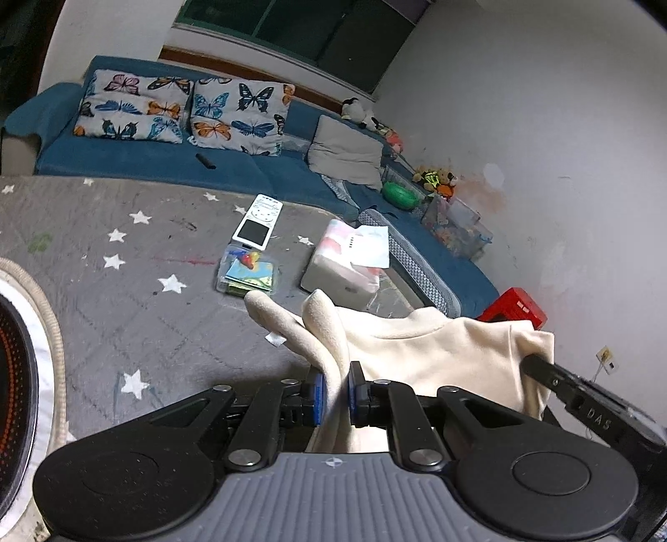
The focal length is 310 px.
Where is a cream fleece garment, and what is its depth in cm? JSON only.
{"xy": [438, 355], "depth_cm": 22.7}
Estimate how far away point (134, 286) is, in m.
0.257
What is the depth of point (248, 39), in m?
1.791
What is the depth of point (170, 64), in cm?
130.0
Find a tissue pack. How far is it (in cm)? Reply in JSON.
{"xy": [346, 264], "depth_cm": 36.6}
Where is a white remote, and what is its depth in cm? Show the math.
Location: (259, 221)
Opposite edges: (244, 215), (273, 228)
Span in pixels = √((273 − 244)² + (228 − 215)²) = 32 px
True span ≈ 4.6 cm
Distance = focal length × true span / span in pixels = 310 × 4.6 / 32 = 44.6 cm
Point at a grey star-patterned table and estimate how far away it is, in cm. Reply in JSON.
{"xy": [104, 292], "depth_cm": 23.3}
